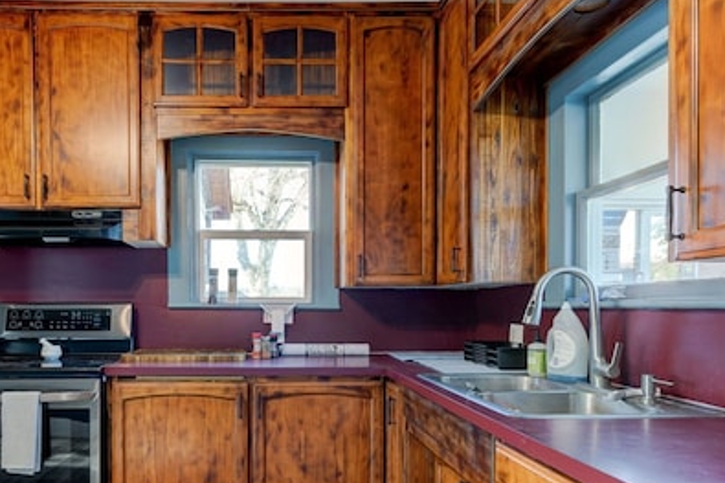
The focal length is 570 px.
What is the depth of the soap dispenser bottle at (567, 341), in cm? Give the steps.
Edges: (567, 301), (567, 381)
Actual size ~ 27.8 cm
Apparent size = 381 - 301 = 80 px
Distance = focal length * actual size / apparent size = 570 * 27.8 / 80 = 198.1 cm
